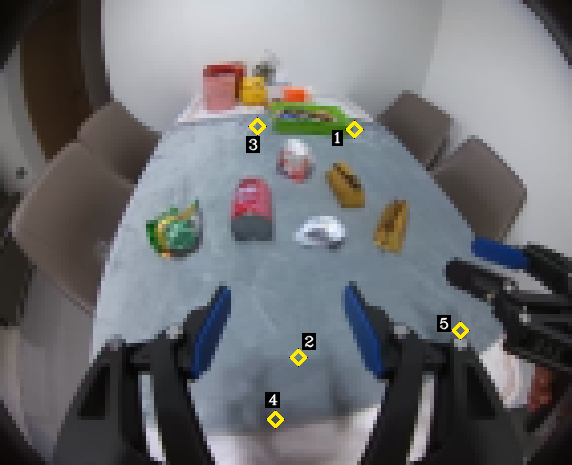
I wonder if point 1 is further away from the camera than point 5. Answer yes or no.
yes
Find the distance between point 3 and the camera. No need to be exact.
615mm
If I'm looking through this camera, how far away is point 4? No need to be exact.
189mm
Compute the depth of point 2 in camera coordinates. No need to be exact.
244mm
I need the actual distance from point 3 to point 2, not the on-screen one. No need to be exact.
616mm
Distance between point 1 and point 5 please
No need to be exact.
656mm
